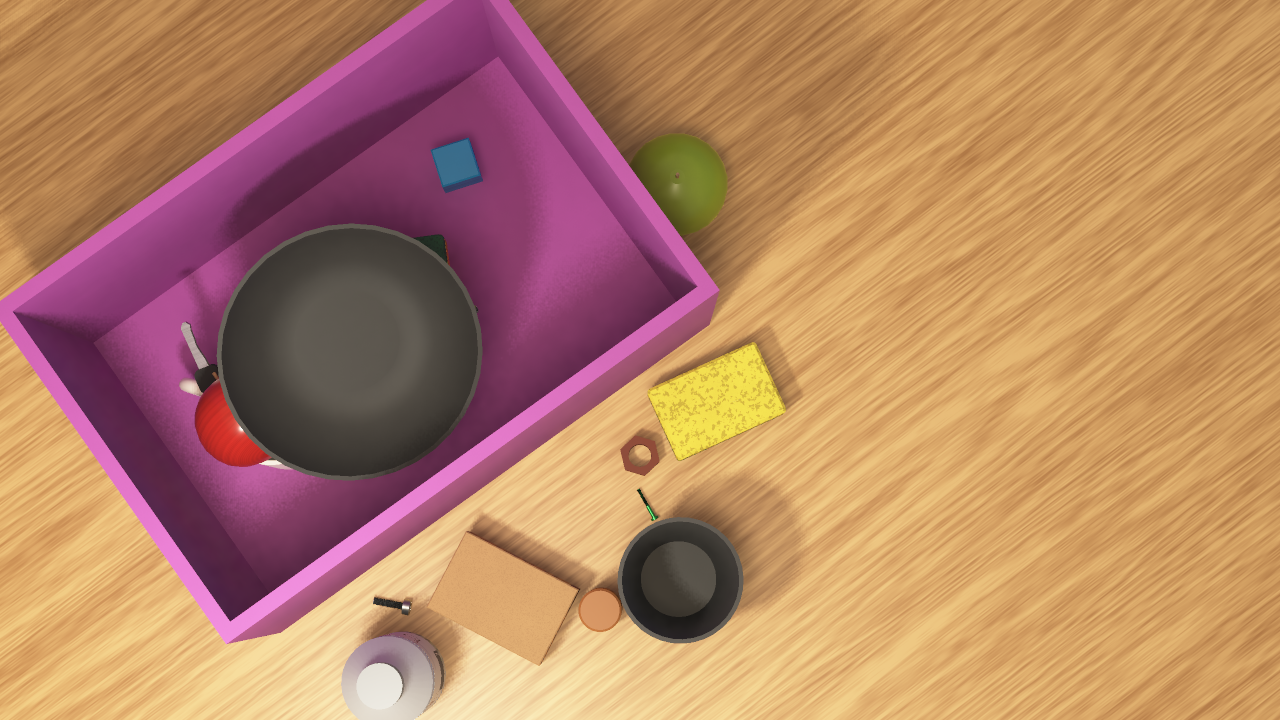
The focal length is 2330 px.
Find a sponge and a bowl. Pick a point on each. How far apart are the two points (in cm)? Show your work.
Sponge: at (716, 401), depth ≈ 165.5 cm
Bowl: at (349, 352), depth ≈ 155.7 cm
Difference across the image ≈ 25.1 cm
Depth difference = 165.5 - 155.7 = 9.8 cm
Distance = sqrt(difference across the image^2 + depth difference^2) = sqrt(25.1^2 + 9.8^2) = 26.9 cm
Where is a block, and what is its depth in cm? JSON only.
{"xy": [456, 165], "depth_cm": 166.6}
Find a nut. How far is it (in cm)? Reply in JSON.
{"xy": [636, 442], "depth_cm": 166.7}
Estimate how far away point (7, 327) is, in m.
1.467
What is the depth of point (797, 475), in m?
1.678
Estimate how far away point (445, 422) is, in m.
1.553
